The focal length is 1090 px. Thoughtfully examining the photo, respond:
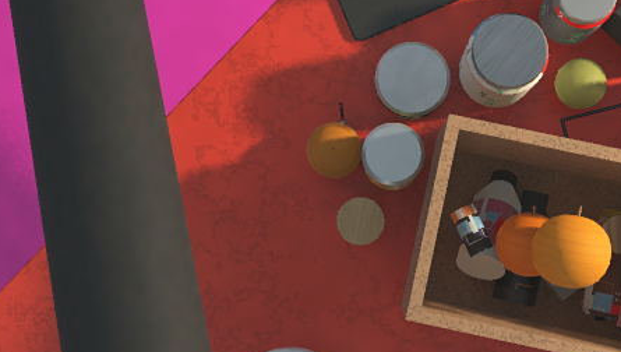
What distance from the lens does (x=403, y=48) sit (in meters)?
1.228

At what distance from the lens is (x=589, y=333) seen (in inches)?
48.37

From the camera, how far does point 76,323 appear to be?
1.960 feet

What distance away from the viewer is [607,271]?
114.4 cm

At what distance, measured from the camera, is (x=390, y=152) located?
1.136m

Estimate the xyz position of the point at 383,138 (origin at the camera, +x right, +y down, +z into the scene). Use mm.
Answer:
(76, -39, 1137)

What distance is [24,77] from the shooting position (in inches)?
26.14

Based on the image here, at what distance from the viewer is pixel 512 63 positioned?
3.651 ft

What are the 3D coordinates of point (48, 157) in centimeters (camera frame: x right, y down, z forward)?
(-15.1, -1.1, 63.3)

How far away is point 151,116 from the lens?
64.8 centimetres

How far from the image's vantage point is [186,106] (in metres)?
1.276
